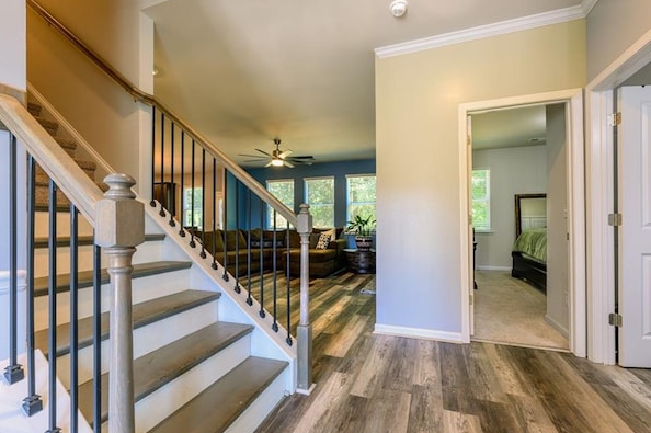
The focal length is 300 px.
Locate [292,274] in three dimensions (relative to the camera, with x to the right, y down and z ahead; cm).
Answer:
(-61, 107, 538)

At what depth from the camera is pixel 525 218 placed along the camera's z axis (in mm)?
5767

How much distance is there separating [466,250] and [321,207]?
5.31 metres

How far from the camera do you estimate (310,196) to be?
7.71 m

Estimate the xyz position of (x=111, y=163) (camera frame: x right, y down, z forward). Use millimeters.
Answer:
(-1701, -416, 2395)

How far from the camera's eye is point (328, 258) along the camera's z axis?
17.7 feet

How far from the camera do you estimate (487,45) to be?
7.95ft

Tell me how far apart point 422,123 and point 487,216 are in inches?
173

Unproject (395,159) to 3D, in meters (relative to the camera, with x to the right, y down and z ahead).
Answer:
(0.64, -0.52, 2.69)

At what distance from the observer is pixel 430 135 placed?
2.57m

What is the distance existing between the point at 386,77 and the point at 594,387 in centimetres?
272

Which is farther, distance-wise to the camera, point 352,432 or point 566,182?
point 566,182

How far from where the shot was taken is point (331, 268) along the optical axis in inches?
218

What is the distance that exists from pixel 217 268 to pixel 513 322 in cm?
277

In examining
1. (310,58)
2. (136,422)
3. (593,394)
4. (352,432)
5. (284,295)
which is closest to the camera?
(136,422)

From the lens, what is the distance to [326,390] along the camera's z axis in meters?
1.73

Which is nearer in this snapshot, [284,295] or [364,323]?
[364,323]

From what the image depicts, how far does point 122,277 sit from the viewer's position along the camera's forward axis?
2.26 ft

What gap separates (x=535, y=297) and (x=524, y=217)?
103 inches

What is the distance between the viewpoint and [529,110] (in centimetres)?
399

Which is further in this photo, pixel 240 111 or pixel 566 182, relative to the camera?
pixel 240 111

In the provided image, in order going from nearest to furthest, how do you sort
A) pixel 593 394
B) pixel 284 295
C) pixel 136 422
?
1. pixel 136 422
2. pixel 593 394
3. pixel 284 295

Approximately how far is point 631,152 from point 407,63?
1.77 m
